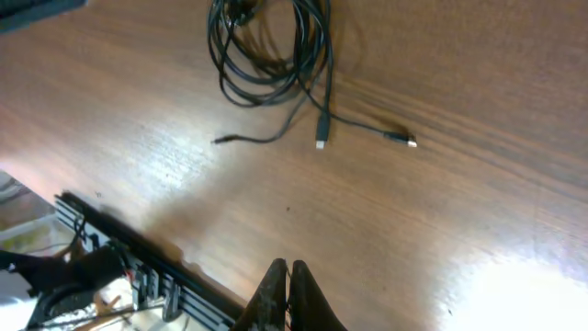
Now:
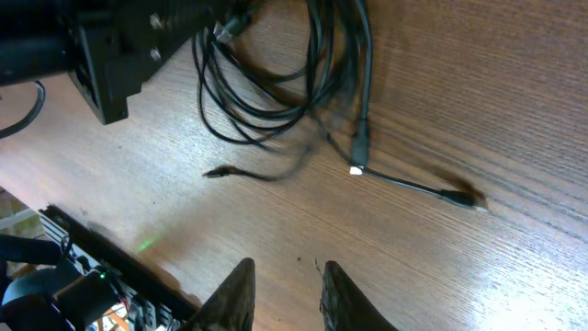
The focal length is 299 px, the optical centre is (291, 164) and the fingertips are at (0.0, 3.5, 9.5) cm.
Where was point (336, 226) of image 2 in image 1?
[317, 174]
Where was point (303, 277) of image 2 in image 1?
[291, 225]
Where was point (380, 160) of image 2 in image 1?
[345, 114]
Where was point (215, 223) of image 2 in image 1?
[219, 188]
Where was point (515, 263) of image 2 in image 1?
[443, 185]
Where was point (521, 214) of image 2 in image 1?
[440, 145]
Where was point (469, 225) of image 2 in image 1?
[409, 158]
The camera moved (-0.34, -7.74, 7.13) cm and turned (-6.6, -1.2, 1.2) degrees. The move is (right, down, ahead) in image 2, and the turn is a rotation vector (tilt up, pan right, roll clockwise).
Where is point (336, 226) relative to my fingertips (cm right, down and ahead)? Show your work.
In image 1: (317, 174)
Lens distortion: small
Corrected for the turn = (317, 174) rotated by (6.6, 1.2, -1.2) degrees = (323, 139)
Disparity in y = 139 - 226 = -87 px
Pixels from centre = 139 - 164 = -25 px
Depth = (focal length * move down - pixels from centre * move ahead) / disparity = (299 * (-7.74) - (-25) * 7.13) / (-87) = (-2314.26 - (-178.25)) / (-87) = -2136.01 / (-87) = 24.6 cm
Right of the camera = (x - centre x) * depth / focal length = (336 - 291) * 24.6 / 299 = 3.7 cm
Down from the camera = (y - centre y) * depth / focal length = (226 - 164) * 24.6 / 299 = 5.1 cm
Offset = (right, down, depth) - fingertips = (3.7, 5.1, 24.6) - (0.0, 3.5, 9.5) = (3.7, 1.6, 15.1) cm
Would the fingertips close on that exact spot? no
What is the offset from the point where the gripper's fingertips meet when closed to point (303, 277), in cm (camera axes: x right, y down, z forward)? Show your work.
In image 1: (291, 225)
Lens distortion: small
Corrected for the turn = (291, 225) rotated by (6.6, 1.2, -1.2) degrees = (298, 190)
Disparity in y = 190 - 277 = -87 px
Pixels from centre = 190 - 164 = 26 px
Depth = (focal length * move down - pixels from centre * move ahead) / disparity = (299 * (-7.74) - 26 * 7.13) / (-87) = (-2314.26 - 185.38) / (-87) = -2499.64 / (-87) = 28.7 cm
Right of the camera = (x - centre x) * depth / focal length = (303 - 291) * 28.7 / 299 = 1.2 cm
Down from the camera = (y - centre y) * depth / focal length = (277 - 164) * 28.7 / 299 = 10.8 cm
Offset = (right, down, depth) - fingertips = (1.2, 10.8, 28.7) - (0.0, 3.5, 9.5) = (1.2, 7.3, 19.2) cm
Would the fingertips close on that exact spot? no
